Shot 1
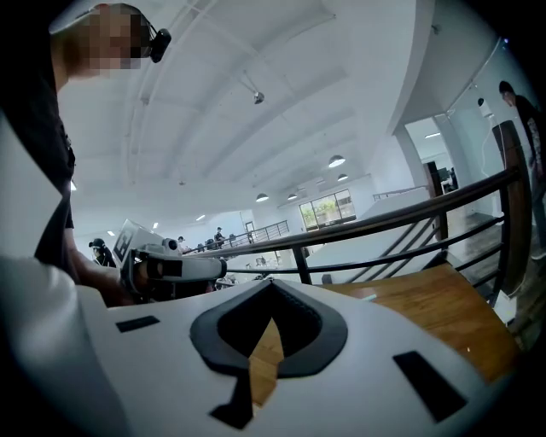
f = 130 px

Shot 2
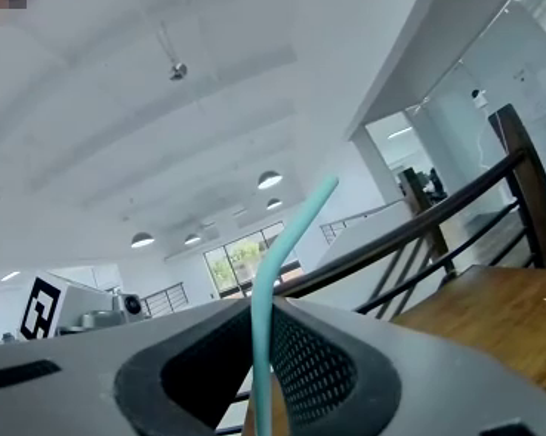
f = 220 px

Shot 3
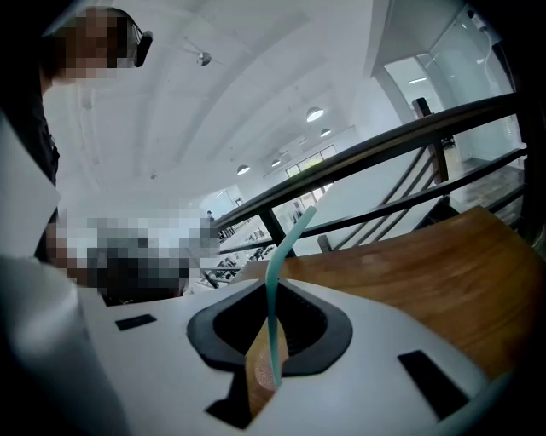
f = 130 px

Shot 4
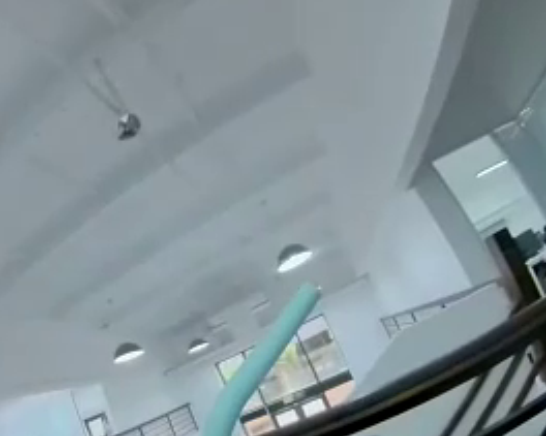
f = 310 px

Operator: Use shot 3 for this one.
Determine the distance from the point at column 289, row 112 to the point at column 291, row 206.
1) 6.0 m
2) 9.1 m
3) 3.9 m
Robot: 1)
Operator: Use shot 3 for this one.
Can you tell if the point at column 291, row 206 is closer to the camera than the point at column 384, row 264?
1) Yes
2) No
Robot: 2)
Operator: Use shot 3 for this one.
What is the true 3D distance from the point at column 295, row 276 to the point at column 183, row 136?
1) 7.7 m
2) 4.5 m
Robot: 2)
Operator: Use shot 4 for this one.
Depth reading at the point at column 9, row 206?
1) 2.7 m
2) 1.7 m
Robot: 1)
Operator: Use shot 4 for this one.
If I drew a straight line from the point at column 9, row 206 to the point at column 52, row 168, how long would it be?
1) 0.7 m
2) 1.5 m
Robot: 1)
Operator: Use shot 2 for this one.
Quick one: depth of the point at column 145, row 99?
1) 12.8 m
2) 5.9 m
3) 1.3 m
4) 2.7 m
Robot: 4)
